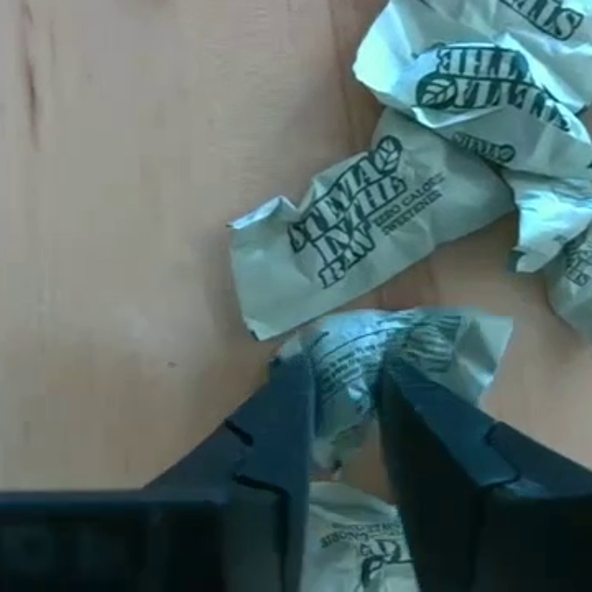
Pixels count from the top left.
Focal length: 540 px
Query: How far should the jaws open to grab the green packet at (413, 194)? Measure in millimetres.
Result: 25 mm
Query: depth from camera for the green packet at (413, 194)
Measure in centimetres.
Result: 10.9 cm
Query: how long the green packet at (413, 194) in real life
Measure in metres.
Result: 0.053 m
